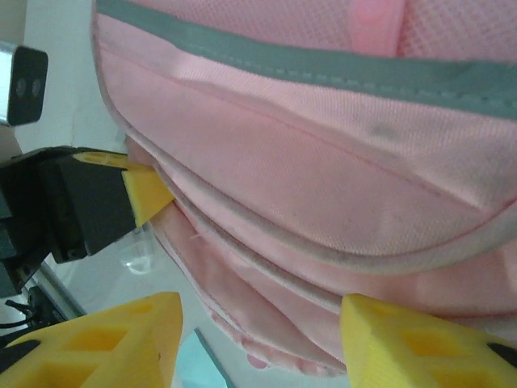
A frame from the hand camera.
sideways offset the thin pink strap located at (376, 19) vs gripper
2.9 centimeters right
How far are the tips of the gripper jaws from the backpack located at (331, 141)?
5.4 centimeters
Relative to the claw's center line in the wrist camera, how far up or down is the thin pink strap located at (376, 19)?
7.6 centimeters up
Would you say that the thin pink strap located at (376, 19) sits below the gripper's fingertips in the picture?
no
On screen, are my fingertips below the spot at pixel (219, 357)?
no
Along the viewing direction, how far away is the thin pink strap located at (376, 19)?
8.0 centimeters
